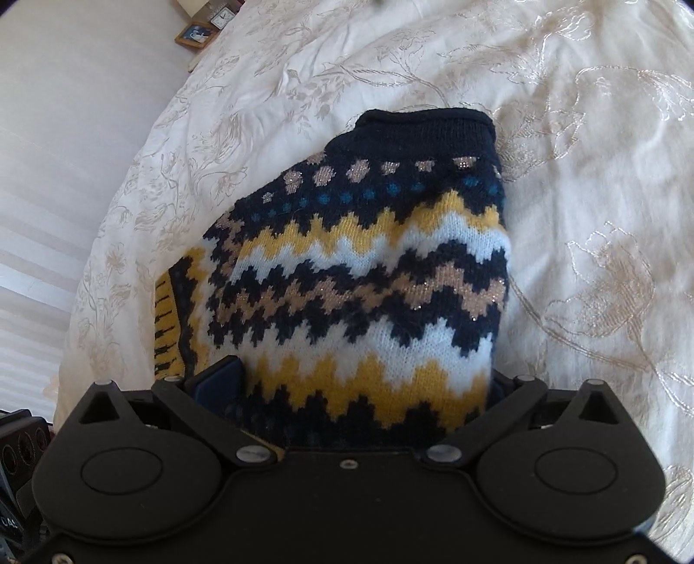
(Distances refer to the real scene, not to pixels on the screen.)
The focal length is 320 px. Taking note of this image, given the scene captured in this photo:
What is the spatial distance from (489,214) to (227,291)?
0.443 feet

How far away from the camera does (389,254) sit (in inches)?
4.83

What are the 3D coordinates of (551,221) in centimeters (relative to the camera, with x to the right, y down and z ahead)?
(8.2, -2.5, 11.2)

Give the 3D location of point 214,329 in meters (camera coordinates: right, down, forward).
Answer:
(-0.075, 0.025, 0.165)

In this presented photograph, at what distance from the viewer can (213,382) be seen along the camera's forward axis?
102mm

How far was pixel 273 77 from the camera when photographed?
305mm

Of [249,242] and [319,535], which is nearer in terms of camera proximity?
[319,535]

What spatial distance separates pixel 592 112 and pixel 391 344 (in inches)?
5.74

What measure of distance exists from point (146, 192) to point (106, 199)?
0.926 meters

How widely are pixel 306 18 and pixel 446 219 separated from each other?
1.389ft

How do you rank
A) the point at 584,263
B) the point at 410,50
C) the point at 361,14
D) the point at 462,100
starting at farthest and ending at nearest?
the point at 361,14 → the point at 410,50 → the point at 462,100 → the point at 584,263

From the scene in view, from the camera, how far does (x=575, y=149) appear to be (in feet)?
0.363

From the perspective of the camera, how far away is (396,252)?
0.395ft

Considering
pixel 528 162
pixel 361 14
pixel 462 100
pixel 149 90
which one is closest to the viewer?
pixel 528 162

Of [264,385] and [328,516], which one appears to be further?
[264,385]

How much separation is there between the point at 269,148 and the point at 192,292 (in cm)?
11.7

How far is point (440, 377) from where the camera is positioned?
0.089 m

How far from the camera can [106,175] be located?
3.209ft

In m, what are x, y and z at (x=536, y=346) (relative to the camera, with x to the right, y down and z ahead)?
(0.068, 0.023, 0.103)

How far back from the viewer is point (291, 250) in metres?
0.151

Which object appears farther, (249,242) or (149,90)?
(149,90)

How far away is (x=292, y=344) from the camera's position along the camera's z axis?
123mm

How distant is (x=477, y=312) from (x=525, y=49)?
0.543 ft
